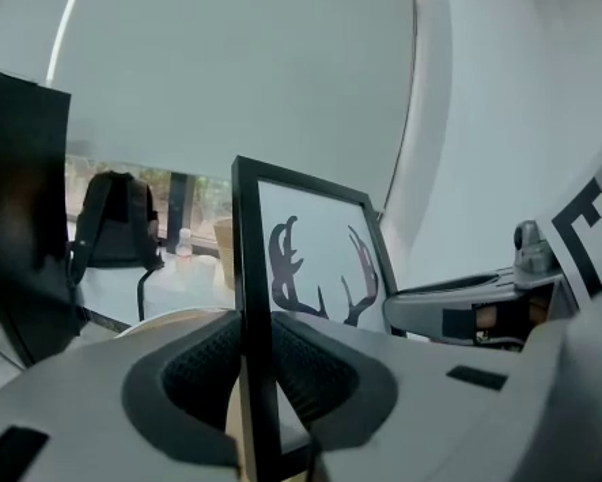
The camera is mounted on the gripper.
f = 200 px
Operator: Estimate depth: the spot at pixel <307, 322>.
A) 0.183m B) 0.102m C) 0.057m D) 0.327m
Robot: B
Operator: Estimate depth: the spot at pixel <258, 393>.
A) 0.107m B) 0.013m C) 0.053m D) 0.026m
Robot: A
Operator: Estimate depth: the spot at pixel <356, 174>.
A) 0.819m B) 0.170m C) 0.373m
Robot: A
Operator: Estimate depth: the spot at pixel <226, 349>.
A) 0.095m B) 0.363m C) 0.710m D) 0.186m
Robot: A
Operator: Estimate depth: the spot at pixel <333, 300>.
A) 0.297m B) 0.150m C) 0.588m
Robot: B
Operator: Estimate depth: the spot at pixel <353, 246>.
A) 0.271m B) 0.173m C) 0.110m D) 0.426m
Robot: B
